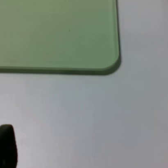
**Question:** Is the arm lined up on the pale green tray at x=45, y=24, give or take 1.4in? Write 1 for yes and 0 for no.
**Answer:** 0

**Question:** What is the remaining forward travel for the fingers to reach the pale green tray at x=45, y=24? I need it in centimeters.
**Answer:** 28.0cm

